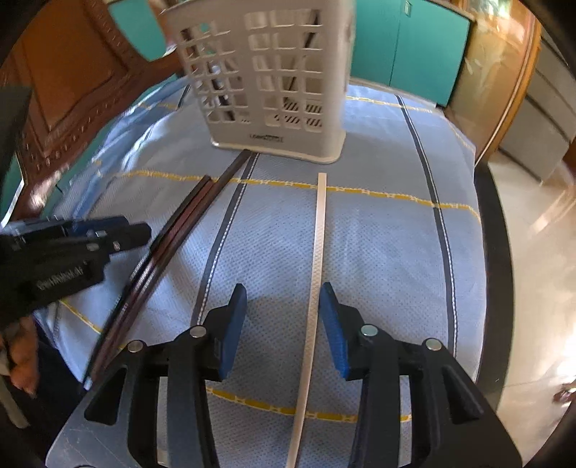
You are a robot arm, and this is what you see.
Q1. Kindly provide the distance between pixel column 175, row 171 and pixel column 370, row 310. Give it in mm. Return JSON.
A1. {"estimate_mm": 206}

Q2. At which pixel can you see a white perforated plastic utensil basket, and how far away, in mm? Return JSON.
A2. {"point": [266, 72], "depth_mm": 126}

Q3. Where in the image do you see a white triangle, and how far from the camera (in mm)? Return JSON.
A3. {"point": null, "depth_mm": null}

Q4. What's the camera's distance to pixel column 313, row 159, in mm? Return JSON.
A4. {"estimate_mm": 185}

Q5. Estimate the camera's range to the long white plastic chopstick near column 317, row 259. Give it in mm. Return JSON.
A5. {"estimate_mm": 141}

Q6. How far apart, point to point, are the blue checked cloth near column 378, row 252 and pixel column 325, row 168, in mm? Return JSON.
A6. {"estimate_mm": 86}

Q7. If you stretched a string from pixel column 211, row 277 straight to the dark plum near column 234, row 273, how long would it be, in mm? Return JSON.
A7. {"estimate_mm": null}

